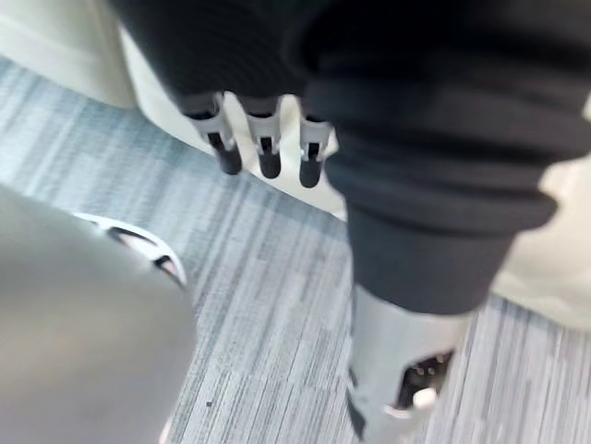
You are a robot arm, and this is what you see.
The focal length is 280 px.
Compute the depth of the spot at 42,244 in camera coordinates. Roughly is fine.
16 centimetres or so.

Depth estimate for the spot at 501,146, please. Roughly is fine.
It's 9 centimetres away.

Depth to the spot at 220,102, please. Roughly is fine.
Close to 17 centimetres.

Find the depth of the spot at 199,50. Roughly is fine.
The depth is 11 centimetres.

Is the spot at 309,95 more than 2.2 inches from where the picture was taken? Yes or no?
yes

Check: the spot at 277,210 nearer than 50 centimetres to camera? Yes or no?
no

